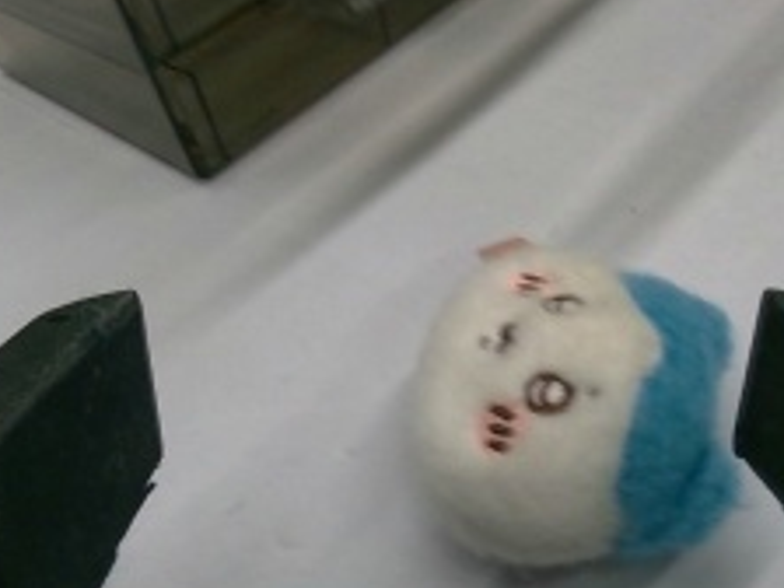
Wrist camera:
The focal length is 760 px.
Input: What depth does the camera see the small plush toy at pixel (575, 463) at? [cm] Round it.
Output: About 12 centimetres from the camera.
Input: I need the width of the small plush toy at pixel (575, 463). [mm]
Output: About 48 millimetres across.
